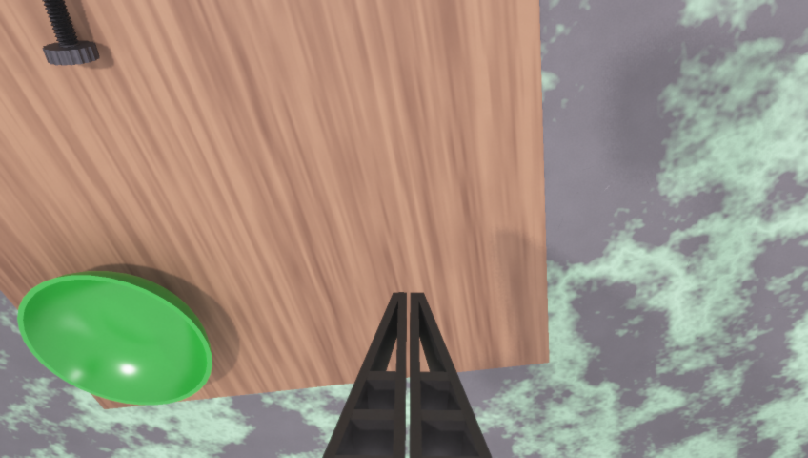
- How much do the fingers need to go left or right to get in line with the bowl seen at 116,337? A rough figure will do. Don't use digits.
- Left by seven inches.
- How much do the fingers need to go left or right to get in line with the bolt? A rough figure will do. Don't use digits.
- Left by six inches.
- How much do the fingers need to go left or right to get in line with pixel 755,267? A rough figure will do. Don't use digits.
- Right by eight inches.
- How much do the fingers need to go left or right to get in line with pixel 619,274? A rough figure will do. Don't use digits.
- Right by five inches.
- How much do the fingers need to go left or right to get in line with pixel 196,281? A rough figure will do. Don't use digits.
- Left by five inches.
